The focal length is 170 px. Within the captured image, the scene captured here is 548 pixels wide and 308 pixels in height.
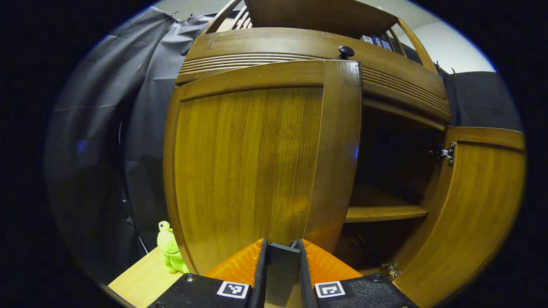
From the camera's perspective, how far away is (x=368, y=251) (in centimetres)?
40.8

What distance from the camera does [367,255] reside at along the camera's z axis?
39.5cm

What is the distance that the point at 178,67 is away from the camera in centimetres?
50.5

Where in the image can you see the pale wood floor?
[135, 282]

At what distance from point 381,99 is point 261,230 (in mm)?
263

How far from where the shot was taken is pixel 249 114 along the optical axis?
160 mm

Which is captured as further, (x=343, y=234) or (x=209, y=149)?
(x=343, y=234)

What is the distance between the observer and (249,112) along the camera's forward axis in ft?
0.53

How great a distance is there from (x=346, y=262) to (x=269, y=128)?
1.748 ft

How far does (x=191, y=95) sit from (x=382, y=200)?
0.44 m

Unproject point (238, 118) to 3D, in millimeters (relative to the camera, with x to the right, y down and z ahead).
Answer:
(-37, -43, 166)

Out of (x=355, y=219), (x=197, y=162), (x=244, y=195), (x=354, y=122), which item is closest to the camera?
(x=354, y=122)

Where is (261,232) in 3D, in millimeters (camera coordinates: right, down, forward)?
(-15, 96, 158)

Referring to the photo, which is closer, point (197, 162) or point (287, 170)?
point (287, 170)

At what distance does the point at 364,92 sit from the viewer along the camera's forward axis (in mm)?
196

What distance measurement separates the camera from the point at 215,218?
7.26 inches

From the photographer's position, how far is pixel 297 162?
14.3 centimetres

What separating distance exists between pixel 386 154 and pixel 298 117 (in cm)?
46.0
